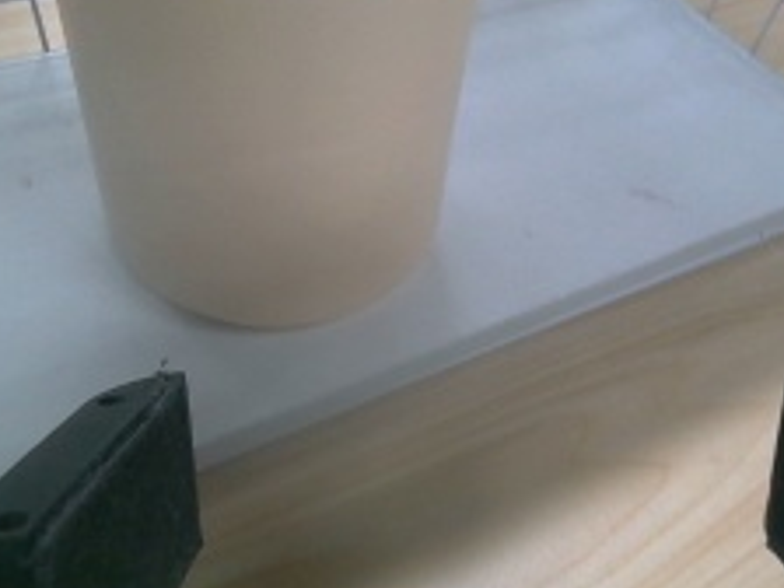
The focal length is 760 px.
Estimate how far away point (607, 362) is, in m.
0.213
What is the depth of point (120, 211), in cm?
16.8
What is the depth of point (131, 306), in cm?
18.3
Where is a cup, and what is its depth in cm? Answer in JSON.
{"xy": [267, 57], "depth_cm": 12.4}
